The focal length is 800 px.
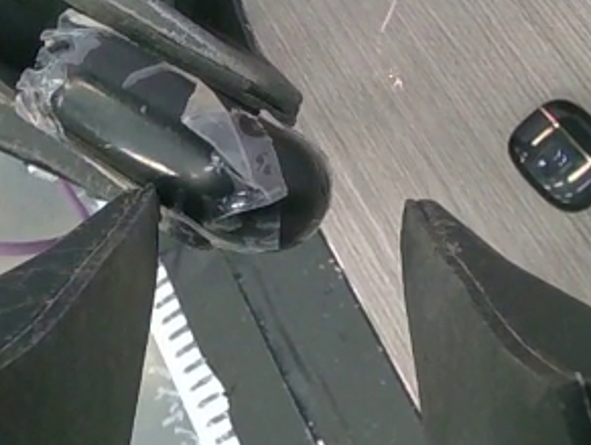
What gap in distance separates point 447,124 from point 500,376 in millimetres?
361

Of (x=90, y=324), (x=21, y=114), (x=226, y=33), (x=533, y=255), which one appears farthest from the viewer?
(x=533, y=255)

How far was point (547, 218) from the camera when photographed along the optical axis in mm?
407

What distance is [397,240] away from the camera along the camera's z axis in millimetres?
440

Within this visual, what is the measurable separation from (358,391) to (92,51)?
32.9 cm

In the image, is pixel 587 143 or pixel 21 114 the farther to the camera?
pixel 587 143

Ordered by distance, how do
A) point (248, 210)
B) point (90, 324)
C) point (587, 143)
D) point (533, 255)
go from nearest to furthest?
point (90, 324), point (248, 210), point (587, 143), point (533, 255)

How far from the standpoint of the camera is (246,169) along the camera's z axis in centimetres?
14.0

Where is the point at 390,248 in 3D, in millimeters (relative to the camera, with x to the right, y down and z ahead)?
(52, 13, 441)

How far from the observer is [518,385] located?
7.5cm

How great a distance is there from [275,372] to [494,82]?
202mm

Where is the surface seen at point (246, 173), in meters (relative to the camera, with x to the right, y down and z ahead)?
(-0.009, -0.009, 0.140)

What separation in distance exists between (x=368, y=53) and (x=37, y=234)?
259 millimetres

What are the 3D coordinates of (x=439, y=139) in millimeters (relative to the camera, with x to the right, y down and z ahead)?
(79, -46, 433)

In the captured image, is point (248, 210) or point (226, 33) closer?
point (248, 210)

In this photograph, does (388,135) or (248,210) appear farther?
(388,135)

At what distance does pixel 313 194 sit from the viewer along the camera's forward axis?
14.9 centimetres

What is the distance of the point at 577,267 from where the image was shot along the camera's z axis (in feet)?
1.31

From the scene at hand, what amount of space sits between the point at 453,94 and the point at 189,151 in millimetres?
315

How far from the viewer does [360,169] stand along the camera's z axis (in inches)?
17.76

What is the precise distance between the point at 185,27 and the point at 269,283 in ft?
1.04

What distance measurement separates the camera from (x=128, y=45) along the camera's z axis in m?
0.15

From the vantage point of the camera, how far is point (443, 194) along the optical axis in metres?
0.43
